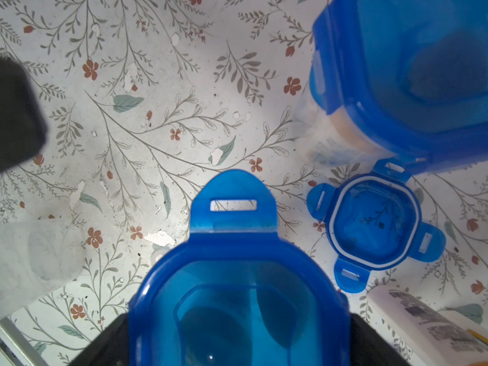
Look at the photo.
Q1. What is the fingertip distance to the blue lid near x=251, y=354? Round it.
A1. ~0.01 metres

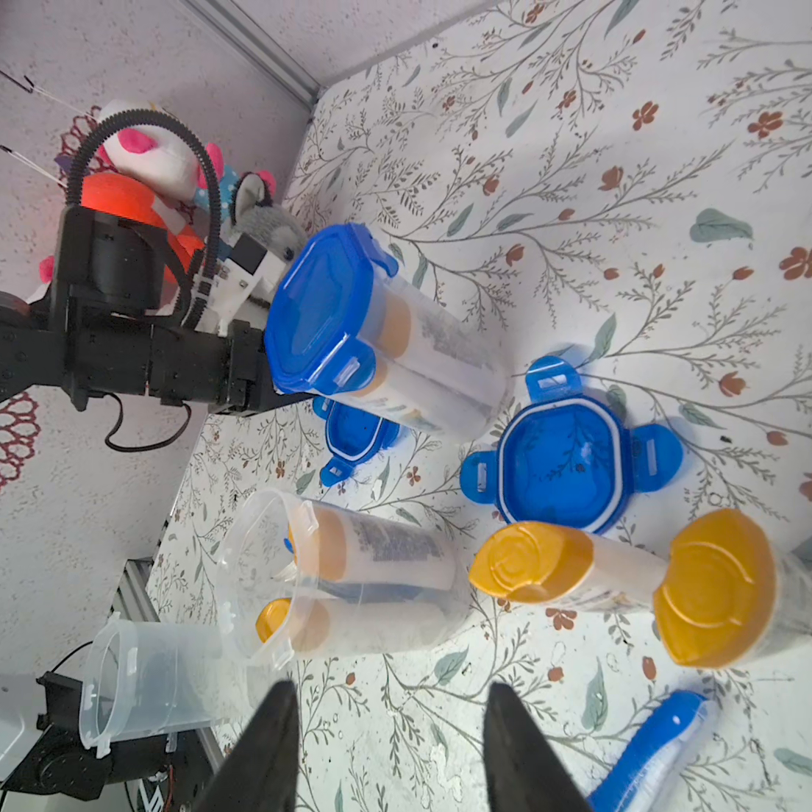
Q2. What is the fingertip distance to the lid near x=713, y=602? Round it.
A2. ~0.09 metres

